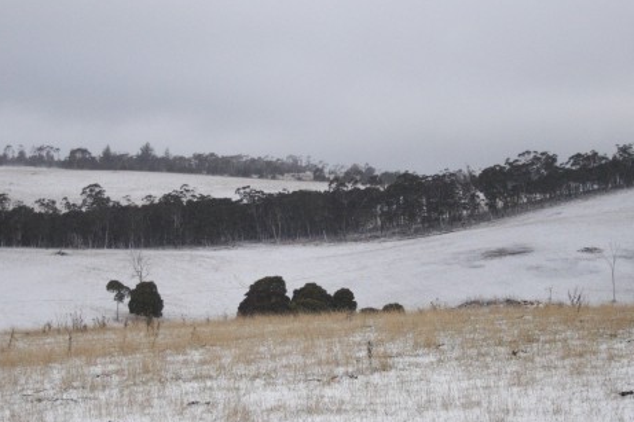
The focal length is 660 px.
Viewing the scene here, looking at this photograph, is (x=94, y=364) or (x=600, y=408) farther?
(x=94, y=364)

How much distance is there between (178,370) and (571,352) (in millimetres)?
9060

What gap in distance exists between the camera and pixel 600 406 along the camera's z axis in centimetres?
955

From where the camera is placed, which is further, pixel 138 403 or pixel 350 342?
pixel 350 342

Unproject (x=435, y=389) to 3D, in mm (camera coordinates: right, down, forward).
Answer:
(2105, 3208, 11486)

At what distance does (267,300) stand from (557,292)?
1041 inches

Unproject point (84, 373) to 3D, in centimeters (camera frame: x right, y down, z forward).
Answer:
(-548, 386, 1513)

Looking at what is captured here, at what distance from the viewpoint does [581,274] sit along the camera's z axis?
59.9 meters

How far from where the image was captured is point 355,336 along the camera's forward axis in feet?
66.3

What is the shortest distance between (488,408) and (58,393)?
27.6 ft

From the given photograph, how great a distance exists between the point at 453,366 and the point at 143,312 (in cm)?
3794

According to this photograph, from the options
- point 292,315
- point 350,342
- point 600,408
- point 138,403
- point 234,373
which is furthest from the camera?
point 292,315

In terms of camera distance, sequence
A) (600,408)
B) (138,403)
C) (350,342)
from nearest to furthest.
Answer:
(600,408), (138,403), (350,342)

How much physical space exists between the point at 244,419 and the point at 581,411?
4.97 m

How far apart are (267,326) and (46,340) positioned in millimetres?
8324

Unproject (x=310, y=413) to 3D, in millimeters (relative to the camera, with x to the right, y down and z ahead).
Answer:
(-110, 3241, 10216)

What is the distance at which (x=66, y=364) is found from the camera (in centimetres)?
1672

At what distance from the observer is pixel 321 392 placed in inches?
463

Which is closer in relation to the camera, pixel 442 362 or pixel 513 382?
pixel 513 382

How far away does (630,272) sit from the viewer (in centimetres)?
6009

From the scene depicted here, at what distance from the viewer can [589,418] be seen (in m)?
8.87

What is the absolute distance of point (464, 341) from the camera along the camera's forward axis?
1759 cm

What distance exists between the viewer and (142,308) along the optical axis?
48.2 m
